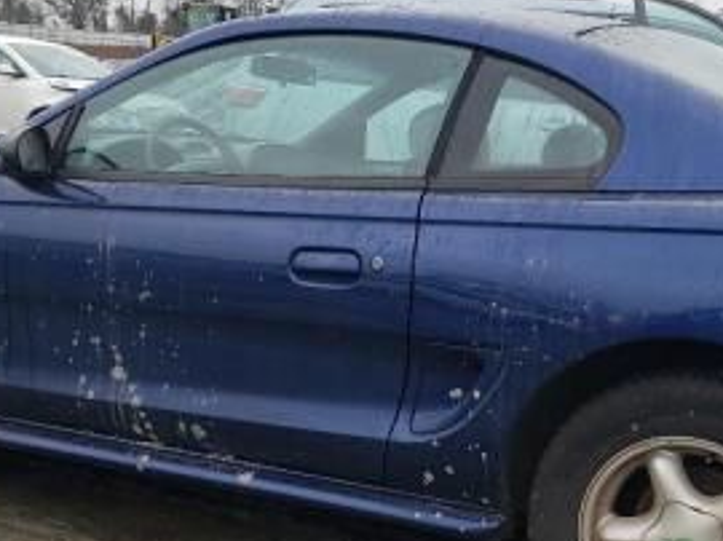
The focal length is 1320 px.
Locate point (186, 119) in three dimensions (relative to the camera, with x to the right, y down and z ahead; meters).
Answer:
(-0.46, -0.40, 3.56)

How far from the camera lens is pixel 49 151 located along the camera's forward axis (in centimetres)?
365

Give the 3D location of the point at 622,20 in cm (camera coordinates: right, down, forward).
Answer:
(71, -68, 357)

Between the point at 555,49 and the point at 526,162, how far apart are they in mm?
287

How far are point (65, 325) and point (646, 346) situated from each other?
5.19ft

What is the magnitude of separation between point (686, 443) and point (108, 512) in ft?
6.28

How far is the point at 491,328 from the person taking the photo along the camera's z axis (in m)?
2.91

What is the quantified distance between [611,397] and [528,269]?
33 cm

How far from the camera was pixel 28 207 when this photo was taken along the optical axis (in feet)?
11.9

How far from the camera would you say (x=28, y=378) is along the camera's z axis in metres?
3.62

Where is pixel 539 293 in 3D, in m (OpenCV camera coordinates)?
(0.39, 0.05, 2.86)

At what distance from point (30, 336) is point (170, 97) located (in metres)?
0.74

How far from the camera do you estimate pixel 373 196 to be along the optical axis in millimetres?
3132

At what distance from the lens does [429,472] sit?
119 inches

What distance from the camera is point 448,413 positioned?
3001 mm

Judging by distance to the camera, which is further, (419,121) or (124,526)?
(124,526)

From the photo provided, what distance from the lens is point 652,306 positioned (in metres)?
2.73

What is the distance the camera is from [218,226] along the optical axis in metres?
3.28

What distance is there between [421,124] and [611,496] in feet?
3.29
